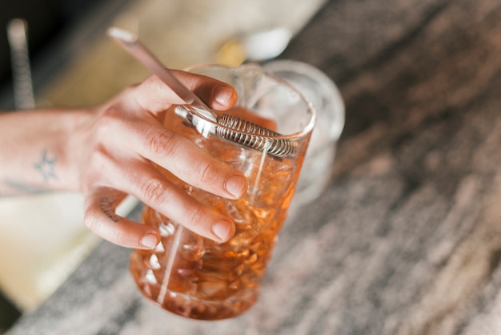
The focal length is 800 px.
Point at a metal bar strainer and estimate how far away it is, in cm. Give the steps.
Location: (202, 110)
Opposite edges: (108, 34), (289, 155)
Size in the image = √((289 − 108)² + (155 − 34)²) = 218 px
Real size ≈ 11.6 cm
Depth = focal length × real size ÷ size in the image = 800 × 11.6 ÷ 218 = 42.6 cm
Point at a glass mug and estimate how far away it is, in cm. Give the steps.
Location: (253, 215)
Opposite edges: (183, 314), (282, 81)
Size in the image = √((282 − 183)² + (314 − 81)²) = 253 px
Real size ≈ 15.1 cm
Depth = focal length × real size ÷ size in the image = 800 × 15.1 ÷ 253 = 47.7 cm
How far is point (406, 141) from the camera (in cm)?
64.7
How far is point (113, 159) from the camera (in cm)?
47.9
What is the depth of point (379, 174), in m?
0.625
